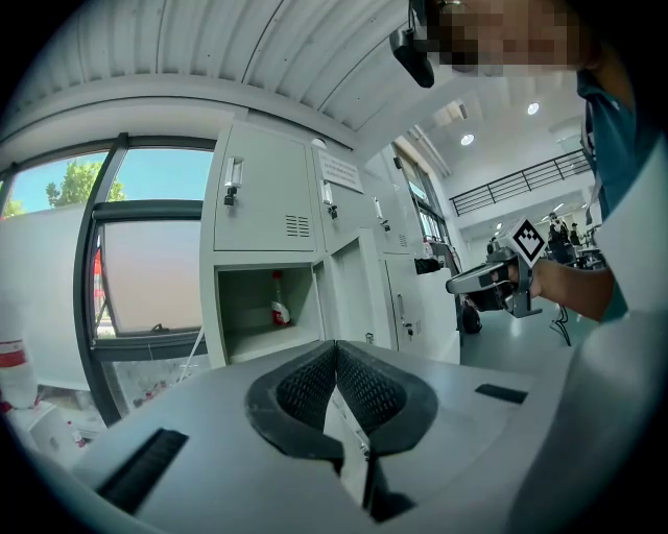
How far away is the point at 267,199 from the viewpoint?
0.389 meters

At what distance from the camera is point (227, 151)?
333 mm

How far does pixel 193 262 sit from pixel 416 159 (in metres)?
6.191

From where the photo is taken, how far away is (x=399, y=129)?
1.283 meters

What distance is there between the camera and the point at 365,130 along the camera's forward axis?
143.7cm

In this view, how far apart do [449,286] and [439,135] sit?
6.313 m

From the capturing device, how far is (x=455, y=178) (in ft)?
15.822

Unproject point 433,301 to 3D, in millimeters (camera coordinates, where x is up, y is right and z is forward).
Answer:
(-207, 560, 794)

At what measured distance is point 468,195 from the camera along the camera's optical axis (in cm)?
457.7

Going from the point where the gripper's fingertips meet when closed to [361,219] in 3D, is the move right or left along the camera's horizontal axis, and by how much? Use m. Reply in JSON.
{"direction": "right", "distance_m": 0.101}

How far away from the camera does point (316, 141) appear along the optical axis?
0.606 meters

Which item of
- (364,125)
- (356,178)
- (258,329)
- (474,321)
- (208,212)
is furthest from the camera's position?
(474,321)

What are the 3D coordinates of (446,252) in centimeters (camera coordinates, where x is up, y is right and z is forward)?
(19.3, 171.7, 212.6)

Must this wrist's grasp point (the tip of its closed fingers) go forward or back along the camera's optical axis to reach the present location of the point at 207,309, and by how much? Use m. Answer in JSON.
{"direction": "forward", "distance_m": 0.152}

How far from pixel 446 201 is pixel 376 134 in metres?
5.139

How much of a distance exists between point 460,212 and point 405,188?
15.202 ft

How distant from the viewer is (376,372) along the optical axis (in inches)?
2.72

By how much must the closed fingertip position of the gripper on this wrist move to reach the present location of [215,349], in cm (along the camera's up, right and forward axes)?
(-11.8, -24.9, 14.3)

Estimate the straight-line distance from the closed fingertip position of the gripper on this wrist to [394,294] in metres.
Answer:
0.587

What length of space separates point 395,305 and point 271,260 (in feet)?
1.696

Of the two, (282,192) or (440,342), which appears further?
(440,342)

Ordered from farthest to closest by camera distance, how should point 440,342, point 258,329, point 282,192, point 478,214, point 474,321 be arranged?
point 478,214
point 474,321
point 440,342
point 258,329
point 282,192

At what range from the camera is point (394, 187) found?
897 millimetres

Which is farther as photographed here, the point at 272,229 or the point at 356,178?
the point at 356,178

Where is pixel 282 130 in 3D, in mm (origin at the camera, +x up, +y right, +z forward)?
(1142, -440, 1058)

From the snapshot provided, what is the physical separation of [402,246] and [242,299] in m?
0.801

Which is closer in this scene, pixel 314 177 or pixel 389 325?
pixel 314 177
